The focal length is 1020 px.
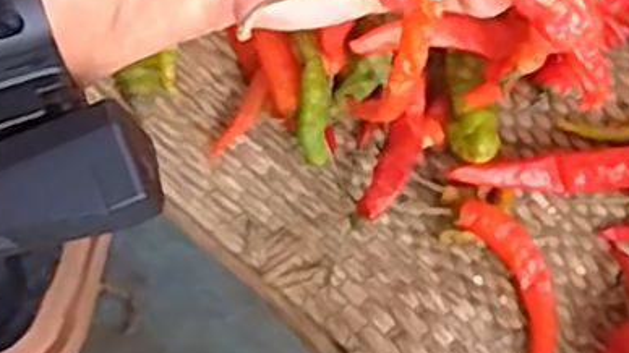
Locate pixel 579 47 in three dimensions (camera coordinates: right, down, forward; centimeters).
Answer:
(7.6, -3.7, 28.8)

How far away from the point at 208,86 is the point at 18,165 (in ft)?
0.543

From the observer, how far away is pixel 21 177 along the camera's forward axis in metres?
0.281

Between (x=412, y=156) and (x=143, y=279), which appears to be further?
(x=143, y=279)

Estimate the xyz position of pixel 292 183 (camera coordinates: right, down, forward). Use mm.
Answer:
(-9, 3, 428)

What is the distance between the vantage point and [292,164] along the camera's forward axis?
0.435 m

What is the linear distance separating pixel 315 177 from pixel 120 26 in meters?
0.159

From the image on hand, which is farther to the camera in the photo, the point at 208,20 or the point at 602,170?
the point at 602,170

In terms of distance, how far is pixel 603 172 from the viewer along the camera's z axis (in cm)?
43.5

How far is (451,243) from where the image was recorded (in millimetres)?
438

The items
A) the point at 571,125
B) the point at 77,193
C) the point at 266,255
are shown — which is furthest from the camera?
the point at 571,125

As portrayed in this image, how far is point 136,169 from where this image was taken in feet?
0.929

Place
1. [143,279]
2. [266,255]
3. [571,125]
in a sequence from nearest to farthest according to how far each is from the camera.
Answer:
[266,255], [571,125], [143,279]

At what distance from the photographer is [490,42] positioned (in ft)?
1.430

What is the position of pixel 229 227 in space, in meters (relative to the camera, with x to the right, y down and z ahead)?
(-0.034, 0.020, 0.411)

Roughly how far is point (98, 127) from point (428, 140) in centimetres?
19.1

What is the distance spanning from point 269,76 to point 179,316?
1.231 feet

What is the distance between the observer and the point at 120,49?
297 millimetres

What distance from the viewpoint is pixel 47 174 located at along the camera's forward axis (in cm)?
28.1

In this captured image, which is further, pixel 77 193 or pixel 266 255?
pixel 266 255

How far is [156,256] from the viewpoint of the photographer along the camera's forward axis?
0.777 m

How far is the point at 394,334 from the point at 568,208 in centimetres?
10.0

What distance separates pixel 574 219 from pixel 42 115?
25.2 centimetres
